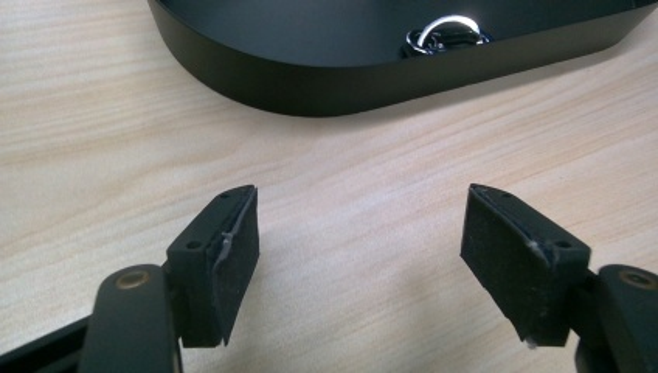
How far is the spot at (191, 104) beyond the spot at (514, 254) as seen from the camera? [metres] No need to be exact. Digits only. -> 0.07
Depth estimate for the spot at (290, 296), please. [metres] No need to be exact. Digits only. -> 0.11
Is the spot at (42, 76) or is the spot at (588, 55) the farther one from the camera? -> spot at (588, 55)
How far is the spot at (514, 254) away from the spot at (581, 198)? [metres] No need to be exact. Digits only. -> 0.10
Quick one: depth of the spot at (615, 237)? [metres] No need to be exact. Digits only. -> 0.14
